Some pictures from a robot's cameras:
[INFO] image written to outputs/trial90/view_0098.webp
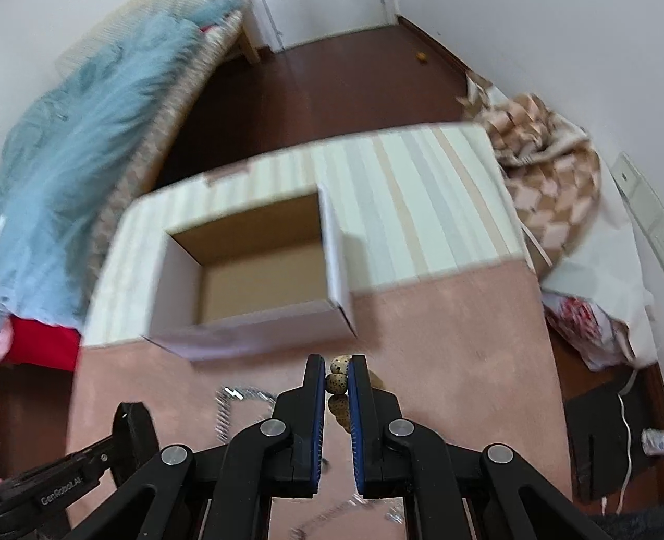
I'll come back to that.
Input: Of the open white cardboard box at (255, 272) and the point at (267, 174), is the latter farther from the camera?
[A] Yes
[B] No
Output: A
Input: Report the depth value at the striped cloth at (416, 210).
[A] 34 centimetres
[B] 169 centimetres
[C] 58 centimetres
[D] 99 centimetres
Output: A
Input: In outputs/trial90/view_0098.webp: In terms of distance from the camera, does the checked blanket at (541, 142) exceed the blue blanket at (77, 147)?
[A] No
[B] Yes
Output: B
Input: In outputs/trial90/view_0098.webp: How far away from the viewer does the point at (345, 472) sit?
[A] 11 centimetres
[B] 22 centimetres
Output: B
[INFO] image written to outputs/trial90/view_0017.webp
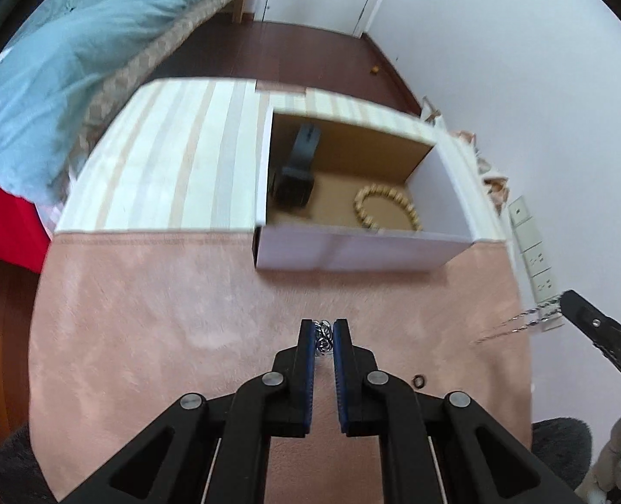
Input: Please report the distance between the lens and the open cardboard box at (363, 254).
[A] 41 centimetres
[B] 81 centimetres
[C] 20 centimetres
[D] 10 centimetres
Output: C
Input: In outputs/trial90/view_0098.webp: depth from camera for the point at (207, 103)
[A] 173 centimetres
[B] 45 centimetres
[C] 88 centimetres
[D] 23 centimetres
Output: A
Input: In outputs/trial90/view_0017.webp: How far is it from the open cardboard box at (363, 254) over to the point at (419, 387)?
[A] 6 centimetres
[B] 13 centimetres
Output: B
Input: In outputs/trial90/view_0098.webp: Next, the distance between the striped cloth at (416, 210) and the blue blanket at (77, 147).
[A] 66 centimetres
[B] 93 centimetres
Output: A
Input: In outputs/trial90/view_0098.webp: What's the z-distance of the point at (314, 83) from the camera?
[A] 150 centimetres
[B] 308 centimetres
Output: A
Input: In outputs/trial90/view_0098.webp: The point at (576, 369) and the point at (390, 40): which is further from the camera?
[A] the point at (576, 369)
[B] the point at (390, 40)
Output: B
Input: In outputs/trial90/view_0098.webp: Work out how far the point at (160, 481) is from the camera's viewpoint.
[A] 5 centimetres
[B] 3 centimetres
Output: A
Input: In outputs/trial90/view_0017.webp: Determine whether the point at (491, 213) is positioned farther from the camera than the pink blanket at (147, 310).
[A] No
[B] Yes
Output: B
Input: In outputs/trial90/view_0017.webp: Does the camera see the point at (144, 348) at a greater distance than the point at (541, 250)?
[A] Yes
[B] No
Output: B
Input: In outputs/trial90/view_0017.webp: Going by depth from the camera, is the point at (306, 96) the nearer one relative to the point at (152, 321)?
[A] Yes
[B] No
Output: B
